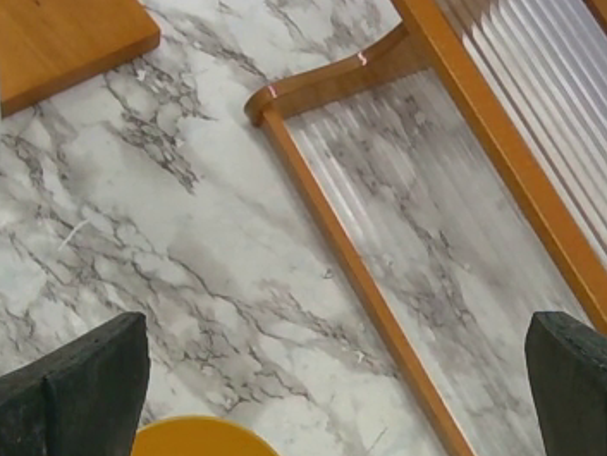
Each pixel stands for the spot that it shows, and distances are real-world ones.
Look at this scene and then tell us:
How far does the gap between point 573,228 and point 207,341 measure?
8.80 inches

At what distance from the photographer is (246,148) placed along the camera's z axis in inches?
18.53

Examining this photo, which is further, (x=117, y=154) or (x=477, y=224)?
(x=477, y=224)

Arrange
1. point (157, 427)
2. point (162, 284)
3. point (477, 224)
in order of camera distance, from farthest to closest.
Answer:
1. point (477, 224)
2. point (162, 284)
3. point (157, 427)

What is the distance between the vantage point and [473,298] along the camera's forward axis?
472 mm

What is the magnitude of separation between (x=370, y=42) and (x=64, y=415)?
468mm

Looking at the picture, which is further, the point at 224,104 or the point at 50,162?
the point at 224,104

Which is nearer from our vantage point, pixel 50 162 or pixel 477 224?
pixel 50 162

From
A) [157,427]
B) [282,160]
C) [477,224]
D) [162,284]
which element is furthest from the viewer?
[477,224]

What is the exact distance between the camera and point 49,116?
44.5cm

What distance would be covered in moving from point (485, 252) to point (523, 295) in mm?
42

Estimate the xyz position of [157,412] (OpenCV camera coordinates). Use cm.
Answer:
(-8.3, 10.5, 39.5)

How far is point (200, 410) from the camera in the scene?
40.1 centimetres

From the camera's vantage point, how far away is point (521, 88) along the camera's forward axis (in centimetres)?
53.0

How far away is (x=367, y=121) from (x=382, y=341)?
16.5 cm

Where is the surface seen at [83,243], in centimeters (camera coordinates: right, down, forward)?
(-13.1, 1.0, 42.0)

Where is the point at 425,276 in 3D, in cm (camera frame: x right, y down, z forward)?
(8.6, 3.4, 46.8)

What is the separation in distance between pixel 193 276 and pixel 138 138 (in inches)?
3.93

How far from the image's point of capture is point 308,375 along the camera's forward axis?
1.388 ft

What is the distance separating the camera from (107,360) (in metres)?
0.127

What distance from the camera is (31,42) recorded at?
1.438 feet

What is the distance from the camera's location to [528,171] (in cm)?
32.2

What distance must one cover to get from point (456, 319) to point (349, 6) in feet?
0.860
